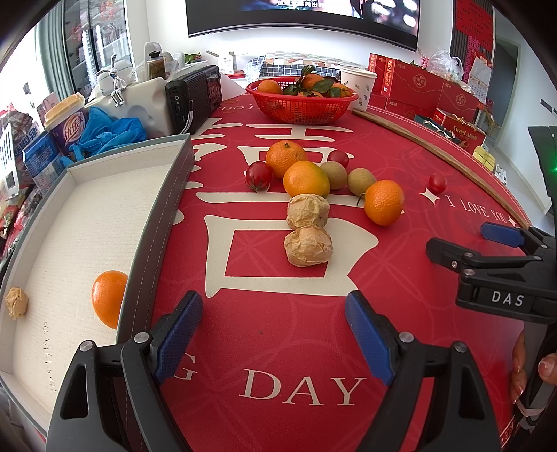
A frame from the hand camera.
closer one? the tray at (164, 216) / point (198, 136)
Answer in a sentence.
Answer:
Comparing the tray at (164, 216) and point (198, 136), the smaller distance from the camera belongs to the tray at (164, 216).
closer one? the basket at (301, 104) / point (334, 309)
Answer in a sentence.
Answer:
Comparing the basket at (301, 104) and point (334, 309), the smaller distance from the camera belongs to point (334, 309).
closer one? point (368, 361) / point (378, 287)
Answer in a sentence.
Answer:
Comparing point (368, 361) and point (378, 287), the smaller distance from the camera belongs to point (368, 361).
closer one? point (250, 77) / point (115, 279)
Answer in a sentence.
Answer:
Comparing point (250, 77) and point (115, 279), the smaller distance from the camera belongs to point (115, 279).
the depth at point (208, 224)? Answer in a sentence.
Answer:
The distance from the camera to point (208, 224) is 0.160 m.
